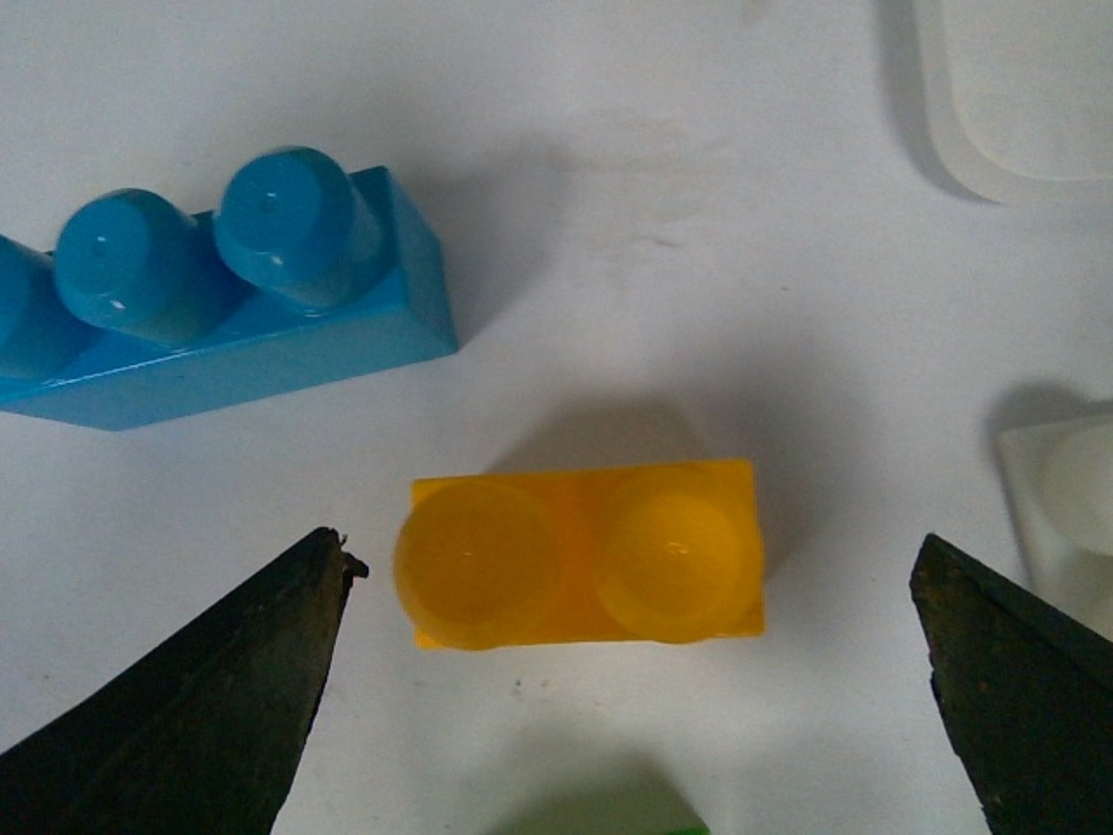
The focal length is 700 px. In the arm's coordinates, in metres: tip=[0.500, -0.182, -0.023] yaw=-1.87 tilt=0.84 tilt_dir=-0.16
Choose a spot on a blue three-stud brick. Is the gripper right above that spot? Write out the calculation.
Blue three-stud brick: at (209, 296)
Spot straight below the gripper: (626, 557)
Error right in the image: about -0.080 m
Error up in the image: about 0.050 m
Image right, in the arm's axes = (cos(yaw), sin(yaw)) = (cos(-1.87), sin(-1.87)) = (-0.295, -0.956)
Image up, in the arm's axes = (-sin(yaw), cos(yaw)) = (0.956, -0.295)
Move = error right * image right + error up * image up = -0.080 * (-0.295, -0.956) + 0.050 * (0.956, -0.295) = (0.071, 0.062) m
New position = tip + move = (0.500, -0.182) + (0.071, 0.062) = (0.571, -0.120) m
Distance to move = sqrt(0.071^2 + 0.062^2) = 0.094 m
Lined up (within 0.02 m)? 0.094 >= 0.02, so no
